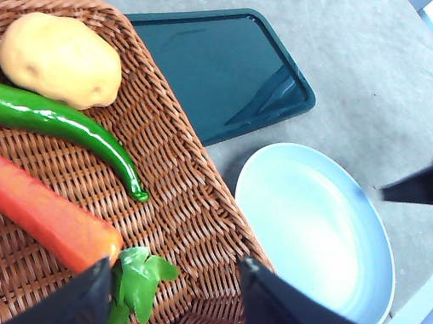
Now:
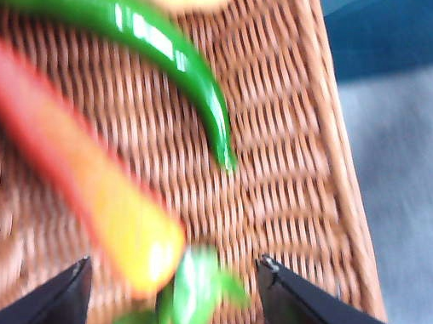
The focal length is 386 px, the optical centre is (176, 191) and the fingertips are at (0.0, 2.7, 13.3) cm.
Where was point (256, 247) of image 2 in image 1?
[178, 251]
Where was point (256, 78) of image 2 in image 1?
[146, 140]
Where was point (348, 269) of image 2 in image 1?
[236, 237]
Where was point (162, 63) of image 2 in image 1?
[82, 140]
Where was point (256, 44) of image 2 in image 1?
[140, 121]
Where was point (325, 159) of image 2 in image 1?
[202, 176]
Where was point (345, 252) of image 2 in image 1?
[232, 227]
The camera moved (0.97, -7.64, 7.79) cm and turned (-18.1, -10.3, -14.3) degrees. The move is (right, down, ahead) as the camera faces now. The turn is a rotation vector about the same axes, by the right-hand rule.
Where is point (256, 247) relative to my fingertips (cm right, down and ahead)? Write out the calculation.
Match in image 1: (178, 251)
Lens distortion: small
Corrected for the turn = (178, 251) rotated by (18.1, 10.3, 14.3) degrees = (248, 136)
Parallax in y = 136 - 247 = -111 px
Pixels from centre = 136 - 191 = -55 px
Depth = (focal length * move down - pixels from centre * move ahead) / parallax = (386 * (-7.64) - (-55) * 7.79) / (-111) = (-2949.04 - (-428.45)) / (-111) = -2520.59 / (-111) = 22.7 cm
Right of the camera = (x - centre x) * depth / focal length = (256 - 176) * 22.7 / 386 = 4.7 cm
Down from the camera = (y - centre y) * depth / focal length = (247 - 191) * 22.7 / 386 = 3.3 cm
Offset = (right, down, depth) - fingertips = (4.7, 3.3, 22.7) - (0.0, 2.7, 13.3) = (4.7, 0.6, 9.4) cm
Between the fingers? no
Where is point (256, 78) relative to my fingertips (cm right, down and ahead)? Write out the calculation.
Match in image 1: (146, 140)
Lens distortion: small
Corrected for the turn = (146, 140) rotated by (18.1, 10.3, 14.3) degrees = (247, 9)
Parallax in y = 9 - 78 = -69 px
Pixels from centre = 9 - 191 = -182 px
Depth = (focal length * move down - pixels from centre * move ahead) / parallax = (386 * (-7.64) - (-182) * 7.79) / (-69) = (-2949.04 - (-1417.78)) / (-69) = -1531.26 / (-69) = 22.2 cm
Right of the camera = (x - centre x) * depth / focal length = (256 - 176) * 22.2 / 386 = 4.6 cm
Down from the camera = (y - centre y) * depth / focal length = (78 - 191) * 22.2 / 386 = -6.5 cm
Offset = (right, down, depth) - fingertips = (4.6, -6.5, 22.2) - (0.0, 2.7, 13.3) = (4.6, -9.2, 8.9) cm
Between the fingers? no
